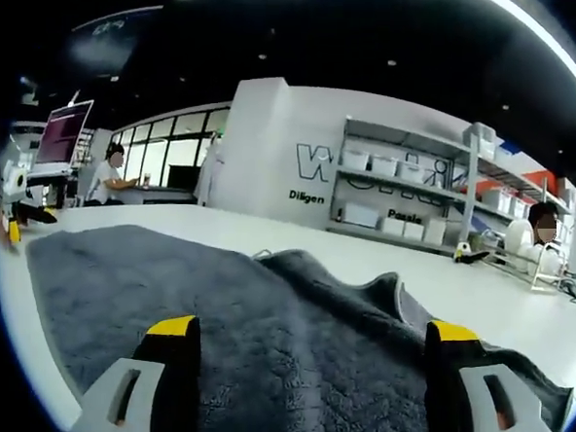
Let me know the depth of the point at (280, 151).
274.3 centimetres

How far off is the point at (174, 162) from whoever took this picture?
388.8 centimetres

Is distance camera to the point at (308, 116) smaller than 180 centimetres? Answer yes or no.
no

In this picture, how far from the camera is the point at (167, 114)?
391.0 centimetres

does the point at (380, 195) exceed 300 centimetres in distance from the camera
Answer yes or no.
no

